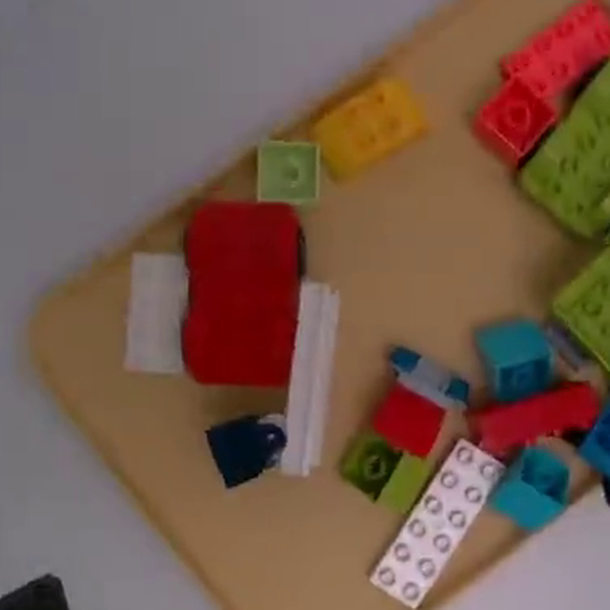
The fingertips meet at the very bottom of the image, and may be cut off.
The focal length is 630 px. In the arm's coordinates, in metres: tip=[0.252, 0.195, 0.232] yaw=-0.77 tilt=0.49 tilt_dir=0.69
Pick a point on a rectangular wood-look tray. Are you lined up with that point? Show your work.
Rectangular wood-look tray: at (289, 607)
Spot straight below the gripper: (349, 459)
Error right in the picture ≈ -0.035 m
Error up in the picture ≈ -0.086 m
Picture right, in the arm's axes = (cos(yaw), sin(yaw)) = (cos(-0.77), sin(-0.77)) = (0.718, -0.696)
Picture up, in the arm's axes = (-sin(yaw), cos(yaw)) = (0.696, 0.718)
Move = error right × picture right + error up × picture up = -0.035 × (0.718, -0.696) + (-0.086) × (0.696, 0.718) = (-0.085, -0.037) m
Target = tip + move = (0.252, 0.195) + (-0.085, -0.037) = (0.167, 0.158) m
Distance to move = √((-0.085)² + (-0.037)²) = 0.093 m
Lined up (within 0.02 m)? 0.093 ≥ 0.02, so no
